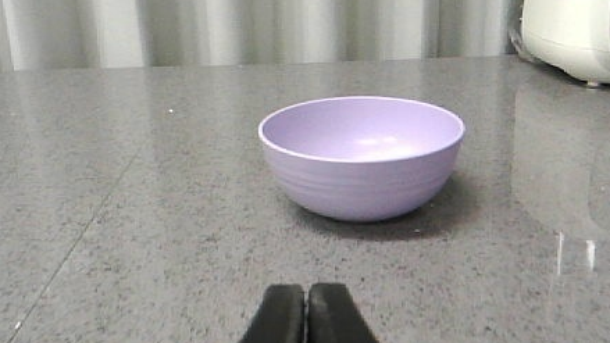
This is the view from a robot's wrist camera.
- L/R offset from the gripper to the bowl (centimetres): right 3
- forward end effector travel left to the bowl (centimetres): 38
